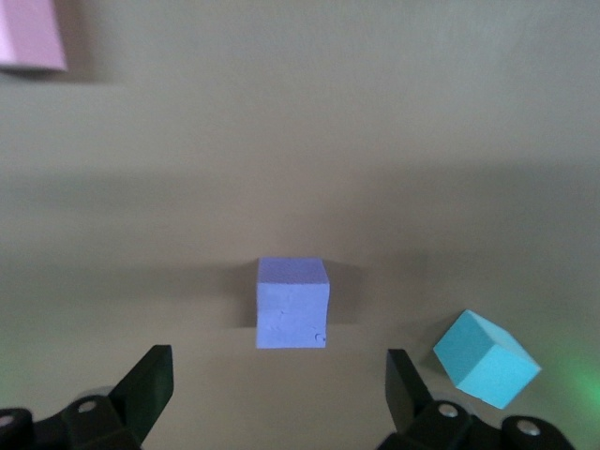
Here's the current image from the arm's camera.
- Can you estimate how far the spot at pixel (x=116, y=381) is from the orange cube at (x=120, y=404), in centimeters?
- I can't spot any orange cube.
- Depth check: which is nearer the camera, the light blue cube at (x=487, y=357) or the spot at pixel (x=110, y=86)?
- the spot at pixel (x=110, y=86)
